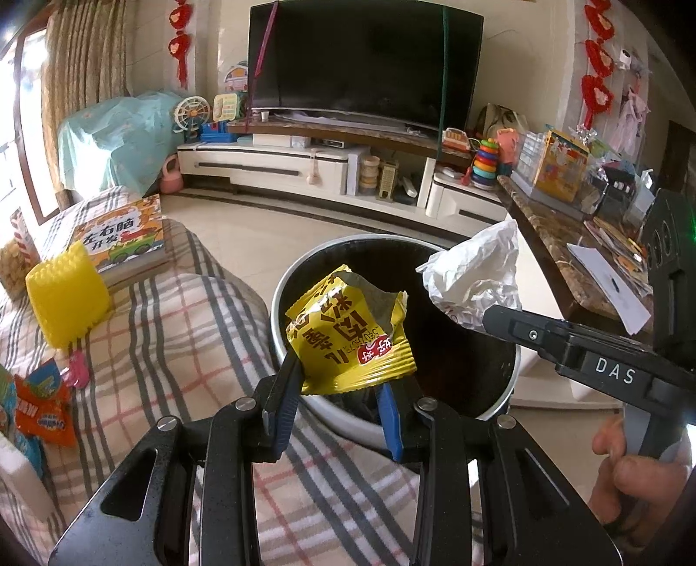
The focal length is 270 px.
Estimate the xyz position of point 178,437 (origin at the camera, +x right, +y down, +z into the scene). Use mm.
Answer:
(-46, 44, 60)

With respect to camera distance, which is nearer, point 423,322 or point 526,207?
point 423,322

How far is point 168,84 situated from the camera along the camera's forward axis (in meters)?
1.311

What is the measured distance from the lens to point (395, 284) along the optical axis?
0.928ft

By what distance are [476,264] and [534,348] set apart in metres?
0.061

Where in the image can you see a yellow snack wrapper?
[350, 337]

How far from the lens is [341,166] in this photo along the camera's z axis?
1180mm

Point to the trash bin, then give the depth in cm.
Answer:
[506,385], 14.9 cm

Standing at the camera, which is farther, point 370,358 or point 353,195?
point 353,195

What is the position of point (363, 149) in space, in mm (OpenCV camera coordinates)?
(137, -673, 1202)

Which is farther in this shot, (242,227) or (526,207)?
(242,227)

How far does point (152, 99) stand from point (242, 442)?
213.1cm

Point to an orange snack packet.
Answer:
(44, 412)

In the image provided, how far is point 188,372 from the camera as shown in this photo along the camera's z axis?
15.4 centimetres

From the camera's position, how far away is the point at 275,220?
4.239 feet

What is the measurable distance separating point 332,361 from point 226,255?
42.45 inches

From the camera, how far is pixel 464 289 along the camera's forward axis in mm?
148

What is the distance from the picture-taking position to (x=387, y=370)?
0.093 meters

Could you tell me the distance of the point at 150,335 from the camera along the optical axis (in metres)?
0.177

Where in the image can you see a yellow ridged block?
[65, 300]

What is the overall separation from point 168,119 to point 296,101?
865 mm
